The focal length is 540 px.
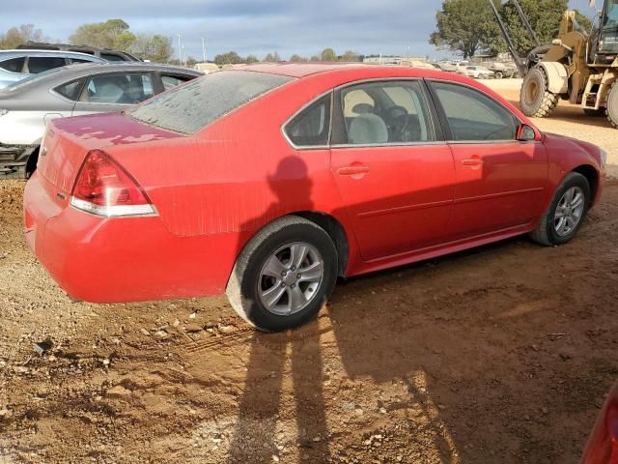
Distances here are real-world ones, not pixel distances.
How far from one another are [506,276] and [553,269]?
0.50 meters

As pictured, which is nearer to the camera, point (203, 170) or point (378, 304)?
point (203, 170)

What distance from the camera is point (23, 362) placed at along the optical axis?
118 inches

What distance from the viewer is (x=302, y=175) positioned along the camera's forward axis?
3.18m

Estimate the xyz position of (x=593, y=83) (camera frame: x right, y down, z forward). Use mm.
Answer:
(7234, -3770, 13805)

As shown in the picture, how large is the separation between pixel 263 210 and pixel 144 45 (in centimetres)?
5718

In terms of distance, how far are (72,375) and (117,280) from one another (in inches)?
22.9

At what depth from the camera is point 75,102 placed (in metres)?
5.94

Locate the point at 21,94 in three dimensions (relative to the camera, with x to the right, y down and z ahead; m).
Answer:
(-3.02, -1.45, 5.71)

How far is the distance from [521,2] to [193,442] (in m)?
61.8

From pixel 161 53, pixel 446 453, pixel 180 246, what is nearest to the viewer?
pixel 446 453

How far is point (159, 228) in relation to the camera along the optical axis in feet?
9.12

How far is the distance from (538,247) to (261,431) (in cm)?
352

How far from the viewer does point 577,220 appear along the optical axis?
16.9 feet

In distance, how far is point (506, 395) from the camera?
2.84m

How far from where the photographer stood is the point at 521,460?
2402 mm

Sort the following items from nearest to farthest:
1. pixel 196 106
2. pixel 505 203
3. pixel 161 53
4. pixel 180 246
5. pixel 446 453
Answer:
pixel 446 453
pixel 180 246
pixel 196 106
pixel 505 203
pixel 161 53

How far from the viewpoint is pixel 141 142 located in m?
2.90

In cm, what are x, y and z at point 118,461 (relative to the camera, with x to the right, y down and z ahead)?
(-81, 98, 232)

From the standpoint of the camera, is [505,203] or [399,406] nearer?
[399,406]

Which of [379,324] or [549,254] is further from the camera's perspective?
[549,254]

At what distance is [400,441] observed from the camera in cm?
250

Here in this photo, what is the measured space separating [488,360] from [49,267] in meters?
2.52
